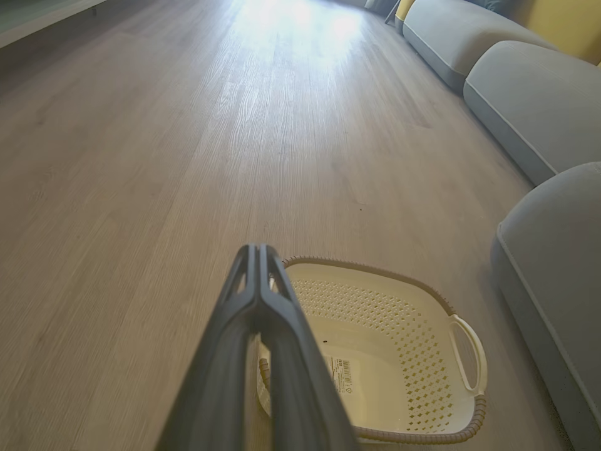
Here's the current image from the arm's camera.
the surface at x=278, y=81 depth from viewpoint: 136.0 centimeters.
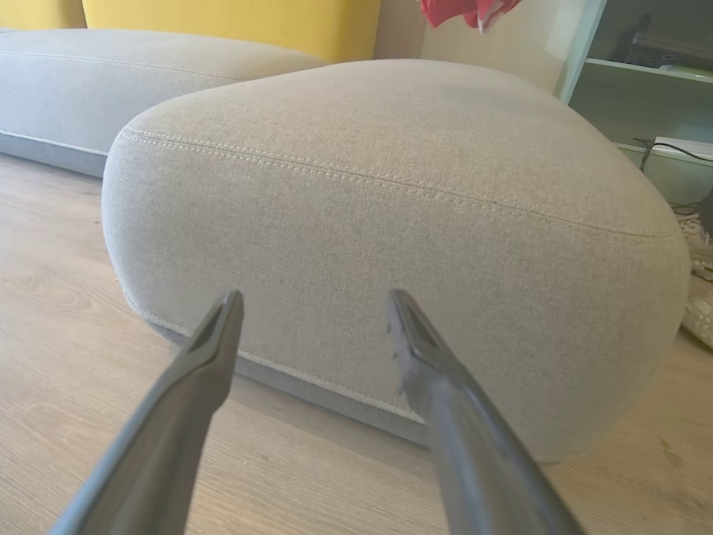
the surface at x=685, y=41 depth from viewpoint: 121.4 centimeters.
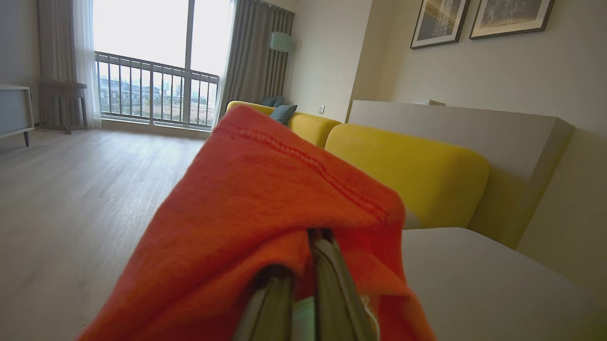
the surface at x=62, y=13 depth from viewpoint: 236.6 centimeters.
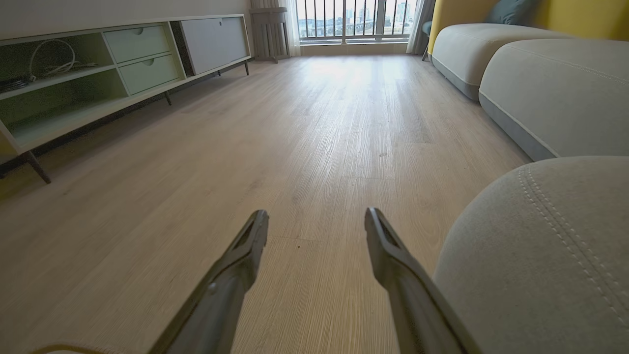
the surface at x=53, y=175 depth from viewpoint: 99.0 centimeters.
